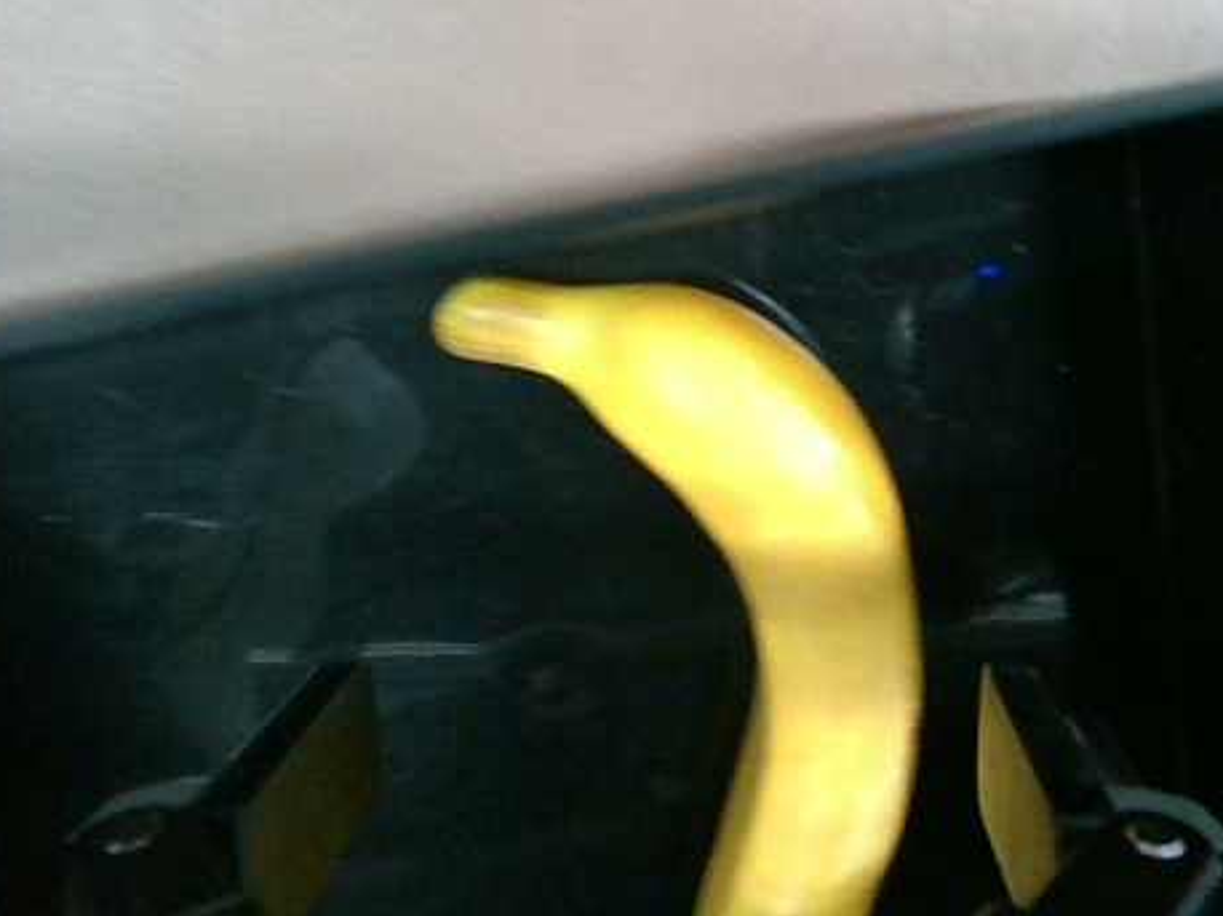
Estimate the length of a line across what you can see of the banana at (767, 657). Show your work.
Real size ~ 12.3 cm
Endpoints: (612, 283), (870, 905)
Apparent size = sqrt((870 - 612)**2 + (905 - 283)**2) = 673 px
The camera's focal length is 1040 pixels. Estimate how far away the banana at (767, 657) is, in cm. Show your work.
Distance = focal length * real size / apparent size = 1040 * 12.3 / 673 = 19.0 cm
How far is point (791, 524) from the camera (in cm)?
17.4
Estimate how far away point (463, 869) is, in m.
0.248
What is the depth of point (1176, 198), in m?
0.209
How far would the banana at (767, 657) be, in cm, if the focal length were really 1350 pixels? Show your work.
Distance = focal length * real size / apparent size = 1350 * 12.3 / 673 = 24.7 cm
